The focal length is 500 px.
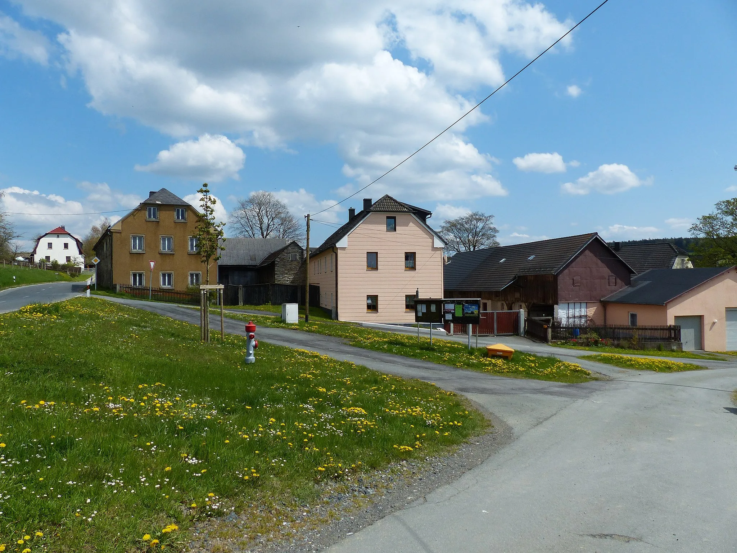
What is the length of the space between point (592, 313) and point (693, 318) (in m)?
6.75

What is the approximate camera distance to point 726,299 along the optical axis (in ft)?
120

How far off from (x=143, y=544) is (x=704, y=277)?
134 feet

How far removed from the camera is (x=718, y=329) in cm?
3653

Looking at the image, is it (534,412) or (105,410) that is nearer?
(105,410)

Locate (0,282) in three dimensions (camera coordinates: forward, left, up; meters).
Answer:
(45.03, 32.88, -0.56)

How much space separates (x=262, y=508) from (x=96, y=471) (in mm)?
1680

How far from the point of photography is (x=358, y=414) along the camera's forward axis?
898 centimetres

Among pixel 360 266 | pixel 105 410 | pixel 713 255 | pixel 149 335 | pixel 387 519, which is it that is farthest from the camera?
pixel 713 255

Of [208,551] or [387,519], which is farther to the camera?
[387,519]

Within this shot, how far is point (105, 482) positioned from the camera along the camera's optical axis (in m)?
4.82

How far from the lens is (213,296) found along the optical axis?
4466 centimetres

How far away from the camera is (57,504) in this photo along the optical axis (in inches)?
170

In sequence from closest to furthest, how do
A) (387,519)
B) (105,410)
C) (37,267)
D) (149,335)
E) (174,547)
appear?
(174,547) → (387,519) → (105,410) → (149,335) → (37,267)

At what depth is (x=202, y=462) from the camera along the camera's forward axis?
5.74 m

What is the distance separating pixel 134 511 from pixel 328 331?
76.2 ft

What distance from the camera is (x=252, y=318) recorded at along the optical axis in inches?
1257

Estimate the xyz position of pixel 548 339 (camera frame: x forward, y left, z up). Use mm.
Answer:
(32844, -11761, -4116)

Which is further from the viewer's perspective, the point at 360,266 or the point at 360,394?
the point at 360,266

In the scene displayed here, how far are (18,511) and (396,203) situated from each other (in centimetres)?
3784

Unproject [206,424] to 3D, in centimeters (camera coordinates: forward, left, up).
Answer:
(695, 223, -204)

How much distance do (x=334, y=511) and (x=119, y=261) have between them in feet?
151

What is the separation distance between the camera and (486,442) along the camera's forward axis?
8.82 metres
